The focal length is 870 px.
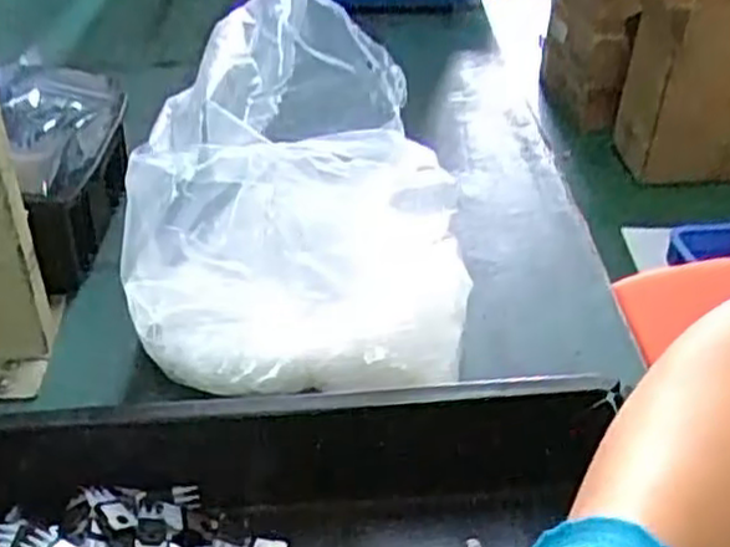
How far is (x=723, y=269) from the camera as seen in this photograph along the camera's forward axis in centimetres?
118.3

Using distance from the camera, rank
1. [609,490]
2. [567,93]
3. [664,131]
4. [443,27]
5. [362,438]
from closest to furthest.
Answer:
[609,490]
[362,438]
[443,27]
[664,131]
[567,93]

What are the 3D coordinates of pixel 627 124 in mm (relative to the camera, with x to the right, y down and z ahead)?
(758, -428, 2630)

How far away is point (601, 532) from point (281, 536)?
0.724 feet

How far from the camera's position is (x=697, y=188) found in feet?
7.849

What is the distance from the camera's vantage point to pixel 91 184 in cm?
66.4

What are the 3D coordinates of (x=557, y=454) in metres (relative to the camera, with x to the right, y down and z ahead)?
(0.104, 0.098, 0.474)

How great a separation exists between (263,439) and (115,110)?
0.356m

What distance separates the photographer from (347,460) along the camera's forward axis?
0.464m

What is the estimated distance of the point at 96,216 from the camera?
27.14 inches

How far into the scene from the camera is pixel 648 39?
2.489m

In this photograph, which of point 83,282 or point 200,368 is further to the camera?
point 83,282

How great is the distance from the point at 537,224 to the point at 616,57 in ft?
6.992

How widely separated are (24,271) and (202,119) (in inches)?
8.74

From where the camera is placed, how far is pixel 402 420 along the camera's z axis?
18.02 inches

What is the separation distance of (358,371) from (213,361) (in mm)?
92

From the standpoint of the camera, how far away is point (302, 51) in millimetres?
558

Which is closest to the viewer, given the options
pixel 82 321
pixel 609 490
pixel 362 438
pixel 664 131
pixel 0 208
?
pixel 609 490

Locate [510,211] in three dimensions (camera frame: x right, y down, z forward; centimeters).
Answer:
(12.6, -5.3, 77.3)

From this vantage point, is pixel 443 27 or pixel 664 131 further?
pixel 664 131

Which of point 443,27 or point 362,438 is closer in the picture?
point 362,438

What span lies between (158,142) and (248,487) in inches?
7.48

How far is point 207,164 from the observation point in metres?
0.409
